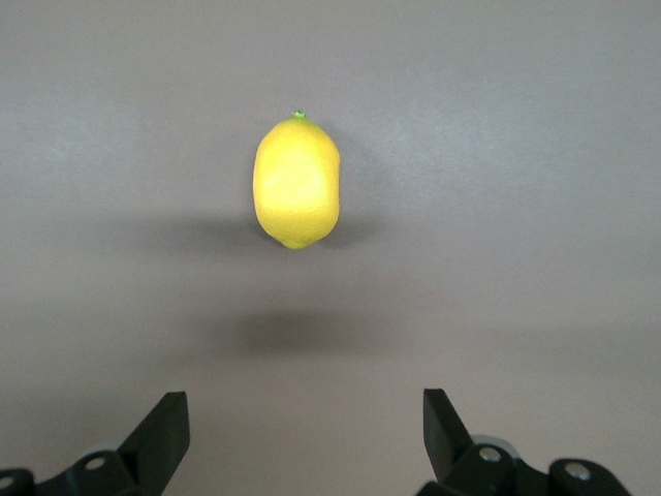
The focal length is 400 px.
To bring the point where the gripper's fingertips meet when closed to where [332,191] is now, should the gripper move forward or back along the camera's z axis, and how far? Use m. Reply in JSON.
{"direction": "forward", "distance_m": 0.085}

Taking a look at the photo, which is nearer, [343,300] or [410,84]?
[410,84]

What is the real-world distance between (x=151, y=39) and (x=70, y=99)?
0.078m

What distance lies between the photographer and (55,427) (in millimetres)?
345

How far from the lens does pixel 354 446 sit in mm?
330

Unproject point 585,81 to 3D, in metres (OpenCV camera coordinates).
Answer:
(0.175, -0.117, 0.275)

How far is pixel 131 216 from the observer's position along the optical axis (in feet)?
1.022

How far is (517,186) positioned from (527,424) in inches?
7.43

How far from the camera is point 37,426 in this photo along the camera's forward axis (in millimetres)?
346

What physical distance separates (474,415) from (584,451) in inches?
3.63

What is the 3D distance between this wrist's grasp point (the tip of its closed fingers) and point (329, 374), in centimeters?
16.3

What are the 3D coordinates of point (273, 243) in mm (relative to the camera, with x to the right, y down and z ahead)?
(-46, -5, 308)

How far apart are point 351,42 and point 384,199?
114 mm

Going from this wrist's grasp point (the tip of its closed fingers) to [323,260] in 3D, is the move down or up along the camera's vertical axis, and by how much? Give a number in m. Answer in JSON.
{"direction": "up", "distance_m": 0.051}

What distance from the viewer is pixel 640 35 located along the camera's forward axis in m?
0.269

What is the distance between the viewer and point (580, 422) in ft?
1.029

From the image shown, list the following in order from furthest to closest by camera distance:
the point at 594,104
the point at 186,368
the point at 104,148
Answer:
the point at 186,368 > the point at 104,148 > the point at 594,104

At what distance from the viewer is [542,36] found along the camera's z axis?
0.895 feet

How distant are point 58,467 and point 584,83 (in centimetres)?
52.5

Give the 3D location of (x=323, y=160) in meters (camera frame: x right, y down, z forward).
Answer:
(-0.006, -0.054, 0.245)

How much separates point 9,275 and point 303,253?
9.61 inches

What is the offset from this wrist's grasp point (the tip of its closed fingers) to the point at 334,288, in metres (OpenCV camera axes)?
(0.012, -0.029, 0.146)

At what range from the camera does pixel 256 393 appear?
0.328m

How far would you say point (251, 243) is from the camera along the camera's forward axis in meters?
0.309

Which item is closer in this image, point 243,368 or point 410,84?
point 410,84

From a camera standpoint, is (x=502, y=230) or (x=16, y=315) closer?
(x=502, y=230)

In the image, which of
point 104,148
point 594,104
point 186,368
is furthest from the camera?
point 186,368
